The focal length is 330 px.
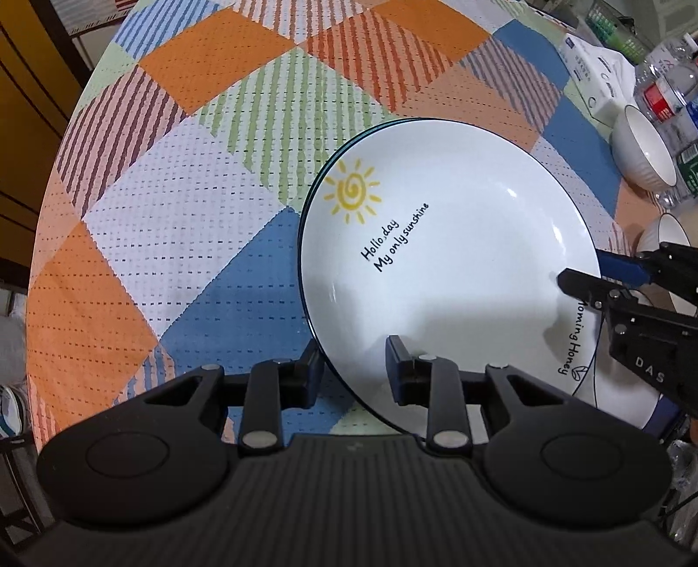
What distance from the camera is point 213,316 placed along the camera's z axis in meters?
0.19

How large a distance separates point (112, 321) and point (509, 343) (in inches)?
10.46

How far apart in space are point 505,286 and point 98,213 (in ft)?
0.99

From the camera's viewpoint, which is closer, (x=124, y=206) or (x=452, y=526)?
(x=452, y=526)

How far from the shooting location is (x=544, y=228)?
0.676 ft

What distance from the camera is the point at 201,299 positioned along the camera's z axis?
19.2 centimetres

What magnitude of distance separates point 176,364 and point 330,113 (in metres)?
0.22

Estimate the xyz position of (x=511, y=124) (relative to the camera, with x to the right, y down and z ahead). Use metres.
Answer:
(0.160, -0.147, 0.277)

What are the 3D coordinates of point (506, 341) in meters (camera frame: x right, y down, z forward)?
(0.099, 0.046, 0.189)

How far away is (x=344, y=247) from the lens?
0.17 m

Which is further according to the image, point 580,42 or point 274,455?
point 580,42

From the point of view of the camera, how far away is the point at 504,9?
0.36 meters

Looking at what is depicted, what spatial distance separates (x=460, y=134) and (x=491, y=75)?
0.18 metres

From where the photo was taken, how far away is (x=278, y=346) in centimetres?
19.3

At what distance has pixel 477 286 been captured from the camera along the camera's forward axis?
196 millimetres

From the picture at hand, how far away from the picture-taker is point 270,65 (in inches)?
9.75

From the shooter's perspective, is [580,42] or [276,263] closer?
[276,263]

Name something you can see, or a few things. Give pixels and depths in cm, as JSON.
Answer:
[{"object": "sun plate", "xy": [445, 262], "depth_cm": 19.5}]
